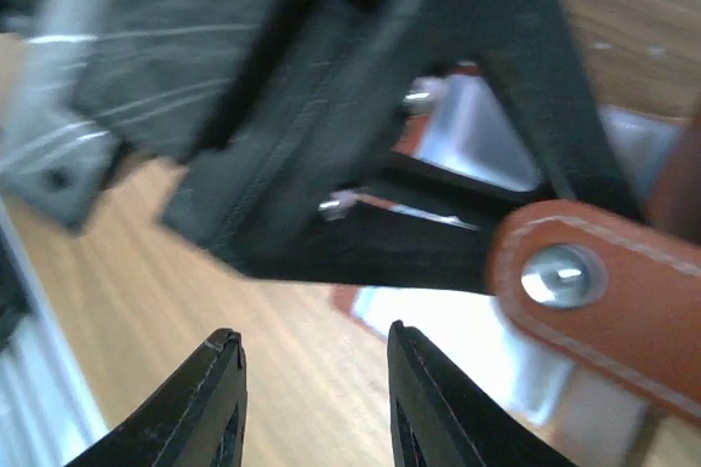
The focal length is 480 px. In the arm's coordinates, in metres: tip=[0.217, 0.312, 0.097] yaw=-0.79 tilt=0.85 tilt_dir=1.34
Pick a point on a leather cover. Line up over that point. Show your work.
Leather cover: at (634, 335)
Spot straight below the gripper: (443, 331)
Offset right in the picture ~ 0.054 m
Offset up in the picture ~ 0.006 m
Picture right, in the arm's axes = (cos(yaw), sin(yaw)) = (cos(-0.79), sin(-0.79)) = (0.704, -0.710)
Picture up, in the arm's axes = (-sin(yaw), cos(yaw)) = (0.710, 0.704)
Move = offset right * picture right + offset up * picture up = 0.054 * (0.704, -0.710) + 0.006 * (0.710, 0.704) = (0.042, -0.034) m
Target = tip + move = (0.217, 0.312) + (0.042, -0.034) = (0.259, 0.278) m
Distance to move = sqrt(0.042**2 + (-0.034)**2) = 0.054 m
Lined up to begin with (within 0.02 m)? 0.054 >= 0.02, so no
